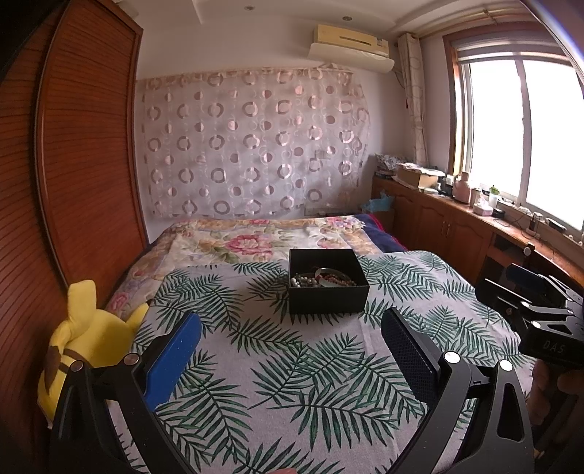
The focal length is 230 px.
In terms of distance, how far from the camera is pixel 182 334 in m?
0.091

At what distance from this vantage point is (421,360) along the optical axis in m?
0.065

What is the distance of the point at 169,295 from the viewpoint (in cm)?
38.4

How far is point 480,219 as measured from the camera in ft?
3.325

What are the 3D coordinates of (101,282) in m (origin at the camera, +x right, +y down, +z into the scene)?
(-0.828, 0.149, 0.704)

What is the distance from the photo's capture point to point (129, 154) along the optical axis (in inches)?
36.24

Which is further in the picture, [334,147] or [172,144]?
[334,147]

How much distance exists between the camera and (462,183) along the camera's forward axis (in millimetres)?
1305

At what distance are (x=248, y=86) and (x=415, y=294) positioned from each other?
2.130 m

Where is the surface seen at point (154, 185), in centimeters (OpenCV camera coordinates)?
(-136.8, -62.4, 186.6)

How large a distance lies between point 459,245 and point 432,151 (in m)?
1.119

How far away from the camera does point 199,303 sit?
0.373 metres

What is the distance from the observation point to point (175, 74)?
1.437 metres

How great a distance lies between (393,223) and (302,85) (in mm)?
1588

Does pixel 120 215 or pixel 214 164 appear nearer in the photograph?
pixel 120 215

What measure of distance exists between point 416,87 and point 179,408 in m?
2.629

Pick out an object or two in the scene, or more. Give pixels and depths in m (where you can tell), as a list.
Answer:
- wooden wardrobe (73,163)
- open black box (329,299): 0.339 m
- yellow plush toy (86,342)
- palm-leaf cloth (277,371): 0.257 m
- floral quilt (256,241): 1.264 m

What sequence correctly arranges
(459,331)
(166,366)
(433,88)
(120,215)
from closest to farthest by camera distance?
(166,366) → (459,331) → (120,215) → (433,88)
